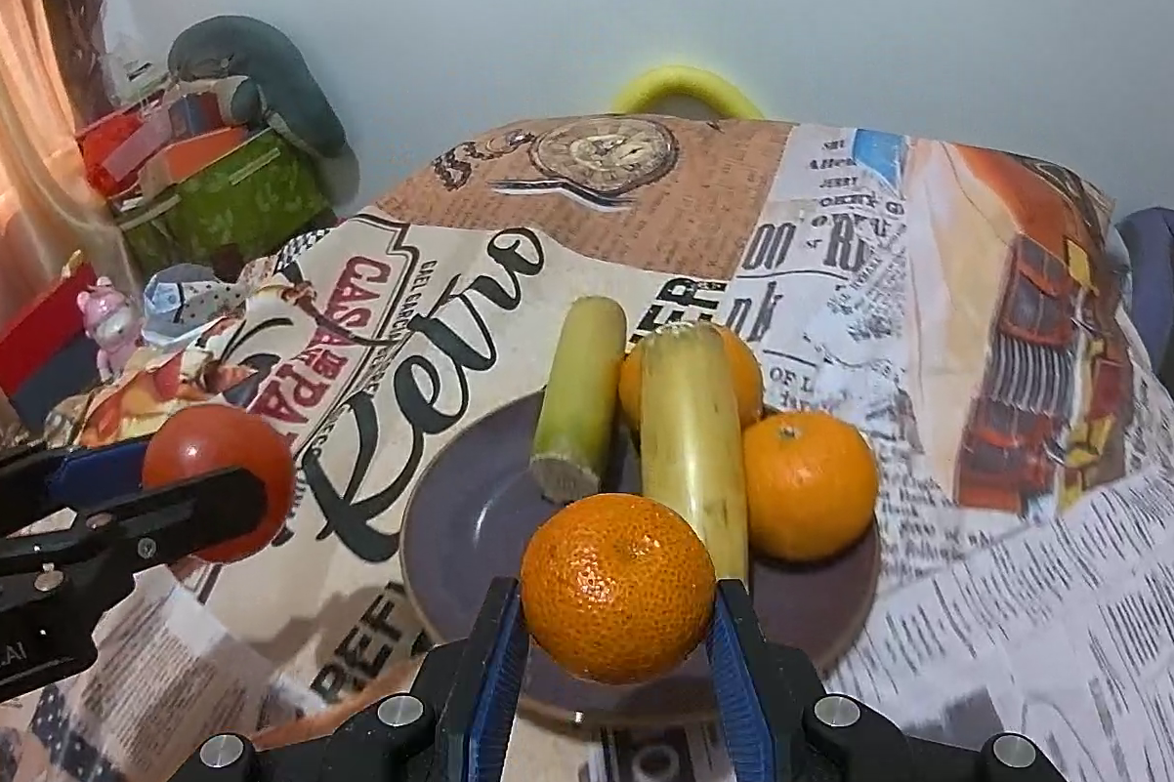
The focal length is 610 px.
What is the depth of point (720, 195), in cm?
44.5
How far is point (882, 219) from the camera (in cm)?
37.4
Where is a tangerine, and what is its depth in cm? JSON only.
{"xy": [615, 573], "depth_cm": 10.2}
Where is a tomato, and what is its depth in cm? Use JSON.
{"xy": [202, 436], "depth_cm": 13.6}
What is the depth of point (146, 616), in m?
0.233
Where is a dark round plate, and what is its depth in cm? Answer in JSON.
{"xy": [474, 512], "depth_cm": 25.5}
